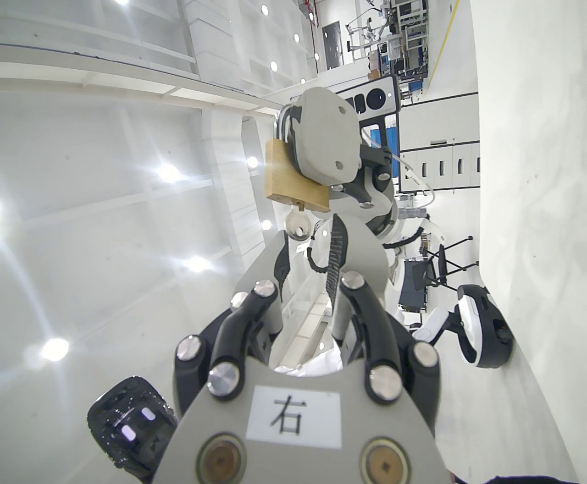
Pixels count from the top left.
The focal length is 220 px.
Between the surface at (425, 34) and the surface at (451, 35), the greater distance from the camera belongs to the surface at (425, 34).
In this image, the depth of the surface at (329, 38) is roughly 573.0 cm.
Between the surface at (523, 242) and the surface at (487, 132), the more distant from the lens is the surface at (487, 132).
